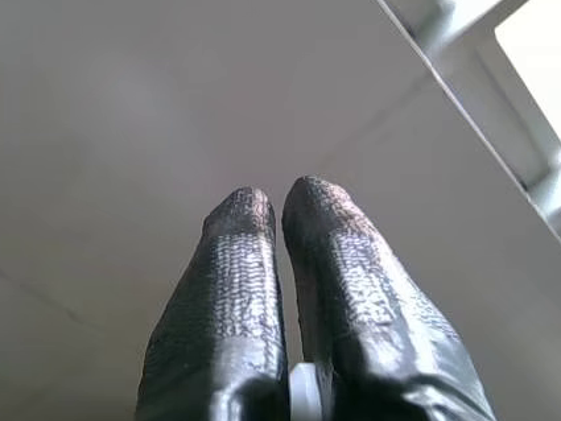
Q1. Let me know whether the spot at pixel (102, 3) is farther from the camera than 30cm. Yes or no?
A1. no

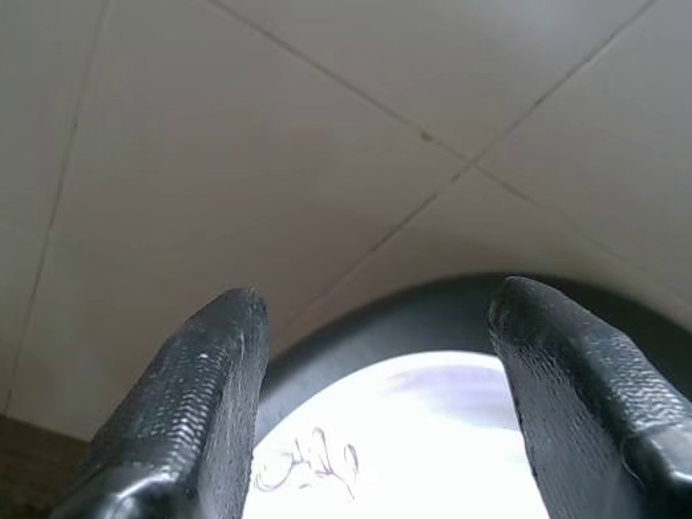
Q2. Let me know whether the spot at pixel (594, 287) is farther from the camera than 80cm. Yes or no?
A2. no

